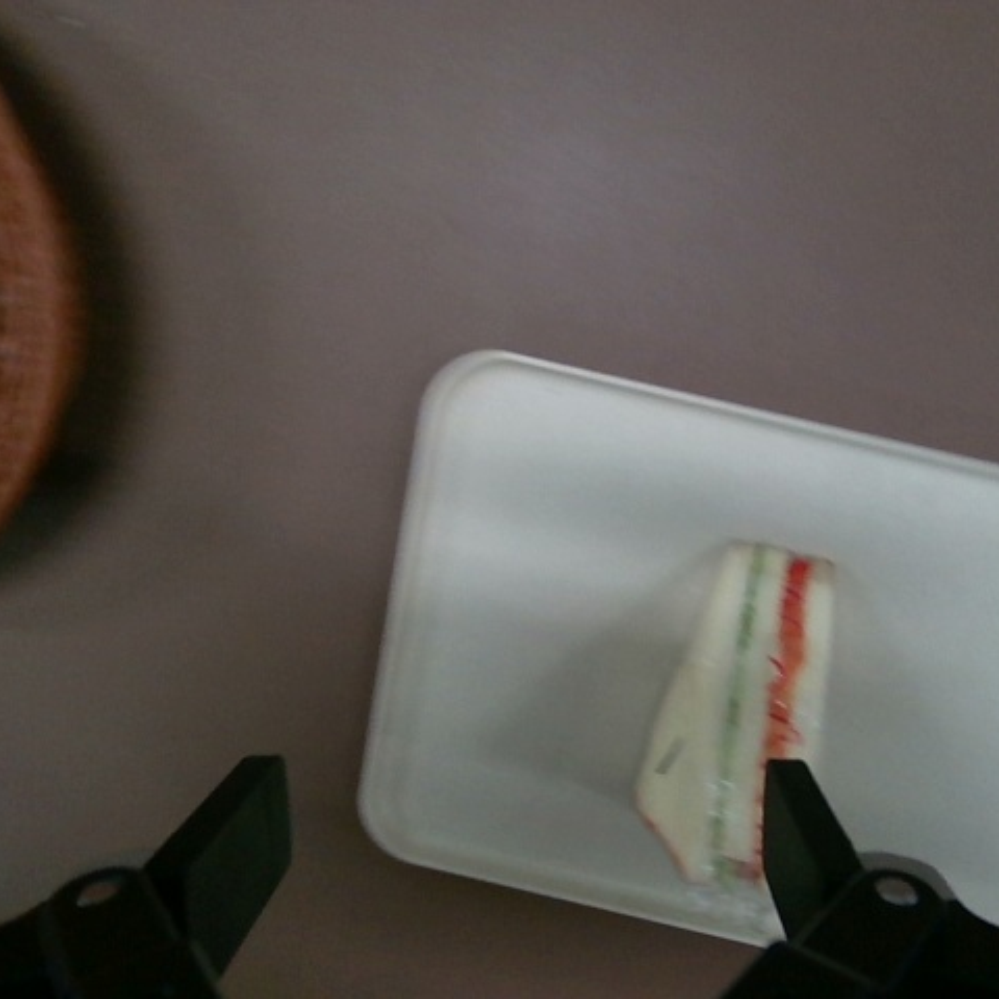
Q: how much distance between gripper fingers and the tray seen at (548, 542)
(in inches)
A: My estimate: 8.6 inches.
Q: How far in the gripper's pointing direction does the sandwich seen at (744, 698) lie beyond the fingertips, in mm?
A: Around 183 millimetres to go.
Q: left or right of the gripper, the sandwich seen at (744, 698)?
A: I'm going with right.
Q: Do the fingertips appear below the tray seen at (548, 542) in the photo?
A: Yes.
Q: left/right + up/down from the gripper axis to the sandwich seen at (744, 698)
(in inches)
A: Shift 3.1 inches to the right and 2.4 inches down.
